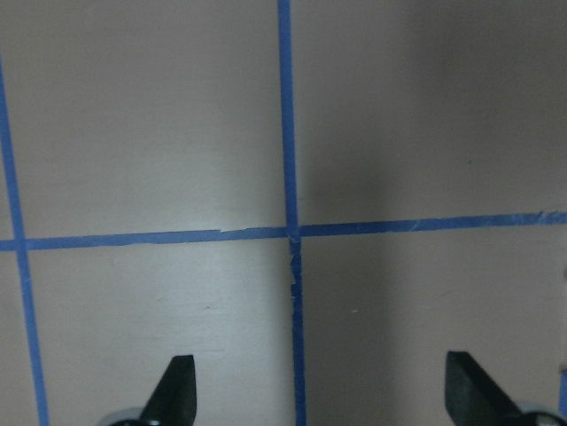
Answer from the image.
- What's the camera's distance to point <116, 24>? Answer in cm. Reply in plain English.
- 33.5 centimeters or so.
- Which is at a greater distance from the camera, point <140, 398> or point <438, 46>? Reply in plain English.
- I think point <140, 398>.
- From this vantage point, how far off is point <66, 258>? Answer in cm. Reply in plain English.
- Maybe 36.5 centimeters.
